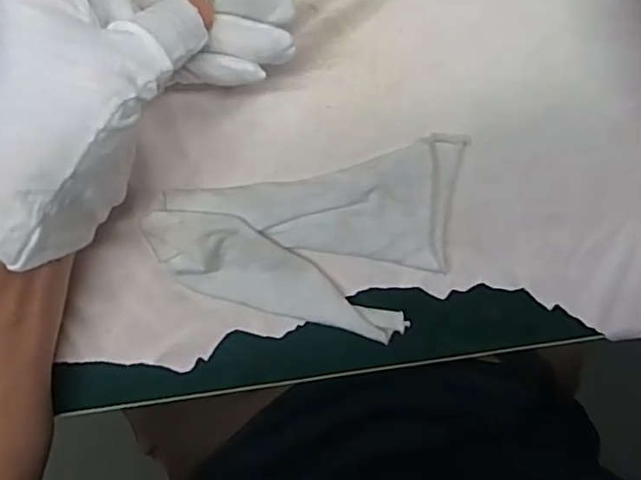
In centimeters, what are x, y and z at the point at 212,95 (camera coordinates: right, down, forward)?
(-4.7, -6.3, 26.7)

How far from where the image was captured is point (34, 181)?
0.630ft

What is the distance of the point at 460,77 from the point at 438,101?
0.014 metres

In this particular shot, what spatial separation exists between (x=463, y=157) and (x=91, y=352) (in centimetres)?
19.5

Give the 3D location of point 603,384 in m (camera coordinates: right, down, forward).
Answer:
(0.262, 0.134, 0.564)

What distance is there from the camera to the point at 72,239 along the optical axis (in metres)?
0.224

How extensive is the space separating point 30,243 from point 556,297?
225mm

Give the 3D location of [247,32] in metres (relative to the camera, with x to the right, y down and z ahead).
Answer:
(-0.026, -0.074, 0.219)

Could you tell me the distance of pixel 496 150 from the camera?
27.8 centimetres

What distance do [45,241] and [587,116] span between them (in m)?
0.230

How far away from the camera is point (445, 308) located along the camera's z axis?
11.34 inches

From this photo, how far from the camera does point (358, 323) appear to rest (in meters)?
0.279

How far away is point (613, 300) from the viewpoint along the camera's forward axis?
0.946 feet

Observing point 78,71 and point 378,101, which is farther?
point 378,101

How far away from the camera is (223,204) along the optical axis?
27.0cm

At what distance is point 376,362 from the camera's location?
0.954 ft

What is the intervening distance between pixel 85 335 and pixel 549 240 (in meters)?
0.223

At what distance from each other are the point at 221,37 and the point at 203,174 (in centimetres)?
7.2

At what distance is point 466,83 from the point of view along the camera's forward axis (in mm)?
272
